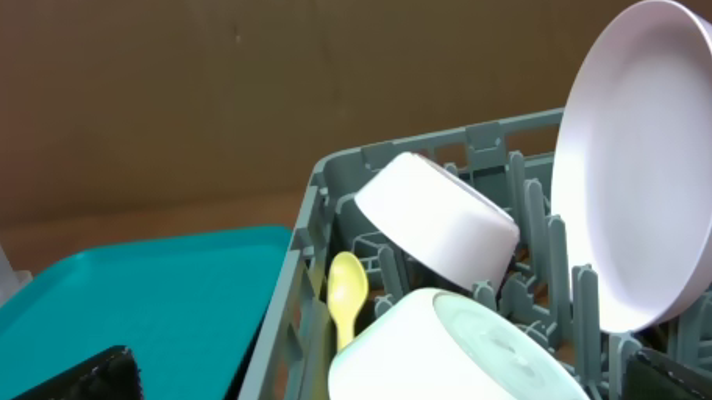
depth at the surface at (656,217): 10.9 in
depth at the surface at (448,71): 22.5 in
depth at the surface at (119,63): 25.4 in
